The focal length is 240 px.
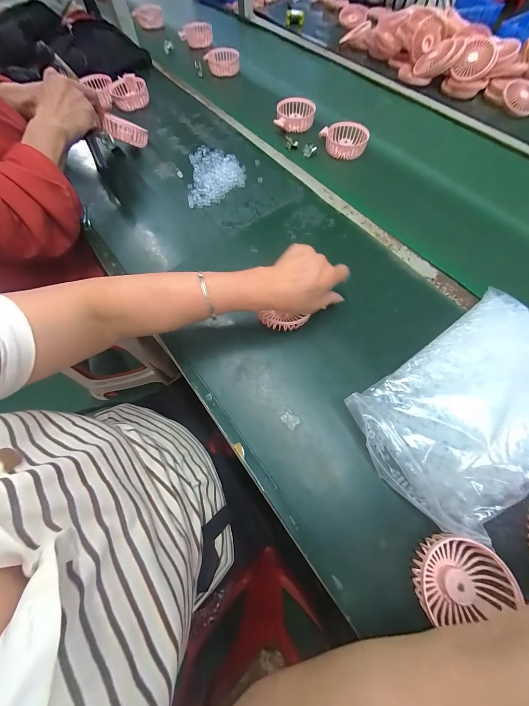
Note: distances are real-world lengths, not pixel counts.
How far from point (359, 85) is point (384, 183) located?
1.413 feet

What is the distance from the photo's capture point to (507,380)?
0.278 metres

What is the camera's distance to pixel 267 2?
102.1 cm

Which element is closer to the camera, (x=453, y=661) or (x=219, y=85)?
(x=453, y=661)

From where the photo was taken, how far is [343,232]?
0.425 m

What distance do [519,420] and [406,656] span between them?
252 mm

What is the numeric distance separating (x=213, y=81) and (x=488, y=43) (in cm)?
74.8

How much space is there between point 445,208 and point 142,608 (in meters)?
0.781

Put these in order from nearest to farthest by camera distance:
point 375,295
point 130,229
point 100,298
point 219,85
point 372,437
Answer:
point 100,298 < point 372,437 < point 375,295 < point 130,229 < point 219,85

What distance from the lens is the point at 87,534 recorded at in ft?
0.565

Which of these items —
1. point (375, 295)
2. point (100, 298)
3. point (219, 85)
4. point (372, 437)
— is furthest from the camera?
point (219, 85)

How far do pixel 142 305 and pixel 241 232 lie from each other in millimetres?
258

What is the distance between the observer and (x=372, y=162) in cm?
54.6

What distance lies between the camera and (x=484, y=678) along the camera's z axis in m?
0.167

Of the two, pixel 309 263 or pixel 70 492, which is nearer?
pixel 70 492

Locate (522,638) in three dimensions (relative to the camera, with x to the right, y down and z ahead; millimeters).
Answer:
(188, 208, 174)

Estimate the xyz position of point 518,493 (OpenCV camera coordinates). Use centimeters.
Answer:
(27.7, 15.3, 26.0)

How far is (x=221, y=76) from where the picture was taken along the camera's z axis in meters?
0.736

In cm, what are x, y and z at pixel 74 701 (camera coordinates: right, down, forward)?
(-9.9, 18.1, 12.4)

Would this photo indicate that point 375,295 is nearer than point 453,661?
No

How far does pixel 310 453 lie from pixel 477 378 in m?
0.221

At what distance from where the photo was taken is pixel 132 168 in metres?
0.541

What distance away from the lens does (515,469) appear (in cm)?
26.1
